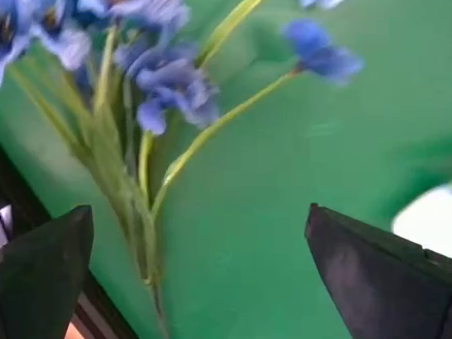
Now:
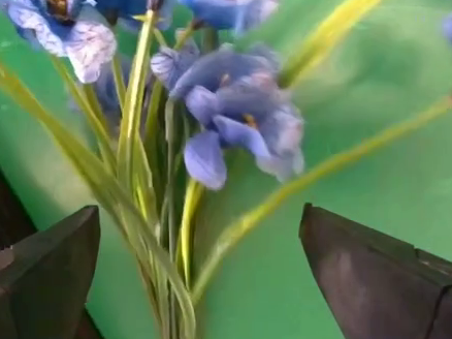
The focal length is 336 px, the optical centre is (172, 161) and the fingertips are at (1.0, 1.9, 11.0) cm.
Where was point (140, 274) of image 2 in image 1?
[112, 210]
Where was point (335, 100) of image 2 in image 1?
[240, 72]
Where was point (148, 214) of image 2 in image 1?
[116, 159]
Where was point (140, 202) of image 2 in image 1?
[109, 155]
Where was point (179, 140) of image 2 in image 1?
[134, 105]
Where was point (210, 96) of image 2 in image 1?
[152, 74]
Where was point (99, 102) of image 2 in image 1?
[76, 85]
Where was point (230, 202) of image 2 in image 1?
[170, 146]
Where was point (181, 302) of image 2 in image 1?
[144, 221]
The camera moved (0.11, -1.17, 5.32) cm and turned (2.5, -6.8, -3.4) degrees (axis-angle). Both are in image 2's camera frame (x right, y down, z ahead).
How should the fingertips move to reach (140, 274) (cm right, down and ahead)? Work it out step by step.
Same point in image 1: (112, 210)
Lens distortion: small
Without the rotation = (112, 210) rotated by (-2.5, 6.8, 3.4) degrees = (149, 222)
Shift in y = 222 − 274 = -52 px
Pixels from centre = 222 − 161 = 61 px
Depth = (focal length × move down − pixels from centre × move ahead) ÷ shift = (336 × (-1.17) − 61 × 5.32) ÷ (-52) = (-393.12 − 324.52) ÷ (-52) = -717.64 ÷ (-52) = 13.8 cm
Right of the camera = (x − centre x) × depth ÷ focal length = (140 − 172) × 13.8 ÷ 336 = -1.3 cm
Down from the camera = (y − centre y) × depth ÷ focal length = (274 − 161) × 13.8 ÷ 336 = 4.6 cm
Offset = (right, down, depth) − fingertips = (-1.3, 4.6, 13.8) − (1.0, 1.9, 11.0) = (-2.3, 2.7, 2.8) cm
Would the fingertips close on that exact spot? no
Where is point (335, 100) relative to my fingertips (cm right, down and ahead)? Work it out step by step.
Same point in image 1: (240, 72)
Lens distortion: small
Without the rotation = (240, 72) rotated by (-2.5, 6.8, 3.4) degrees = (287, 90)
Shift in x = 287 − 335 = -48 px
Pixels from centre = 287 − 172 = 115 px
Depth = (focal length × move right − pixels from centre × move ahead) ÷ shift = (336 × 0.11 − 115 × 5.32) ÷ (-48) = (36.96 − 611.8) ÷ (-48) = -574.84 ÷ (-48) = 12.0 cm
Right of the camera = (x − centre x) × depth ÷ focal length = (335 − 172) × 12.0 ÷ 336 = 5.8 cm
Down from the camera = (y − centre y) × depth ÷ focal length = (100 − 161) × 12.0 ÷ 336 = -2.2 cm
Offset = (right, down, depth) − fingertips = (5.8, -2.2, 12.0) − (1.0, 1.9, 11.0) = (4.8, -4.1, 1.0) cm
Would the fingertips close on that exact spot? no
